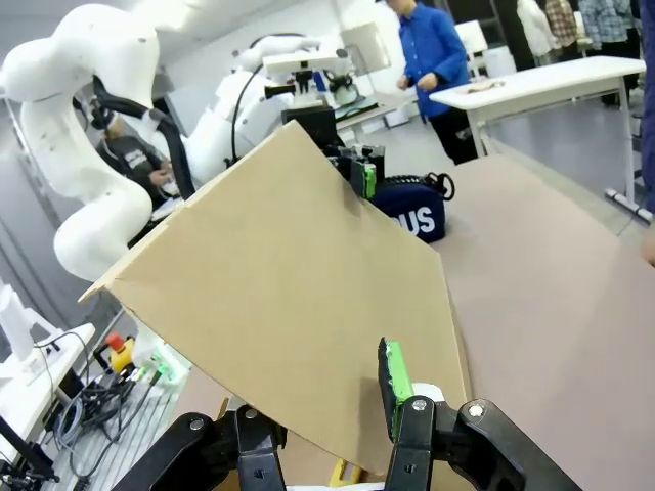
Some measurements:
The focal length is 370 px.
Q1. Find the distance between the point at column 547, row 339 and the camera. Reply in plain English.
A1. Relative to the camera, the point at column 547, row 339 sits at a depth of 30.3 cm.

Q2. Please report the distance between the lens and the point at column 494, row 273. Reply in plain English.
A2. The z-distance from the camera to the point at column 494, row 273 is 41.7 cm.

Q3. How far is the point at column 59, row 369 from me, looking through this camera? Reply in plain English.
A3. The depth of the point at column 59, row 369 is 71.2 cm.

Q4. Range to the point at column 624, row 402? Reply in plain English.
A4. Along the camera's viewing axis, the point at column 624, row 402 is 20.8 cm out.

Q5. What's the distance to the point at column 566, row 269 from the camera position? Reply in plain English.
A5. The point at column 566, row 269 lies at roughly 36.6 cm from the camera.

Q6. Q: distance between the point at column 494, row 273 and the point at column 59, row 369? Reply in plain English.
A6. From the point at column 494, row 273 to the point at column 59, row 369 it is 94.2 cm.

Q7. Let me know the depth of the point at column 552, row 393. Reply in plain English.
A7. The point at column 552, row 393 appears at a camera distance of 25.3 cm.

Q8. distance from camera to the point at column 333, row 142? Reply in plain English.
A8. Looking through the camera, the point at column 333, row 142 is about 38.3 cm away.

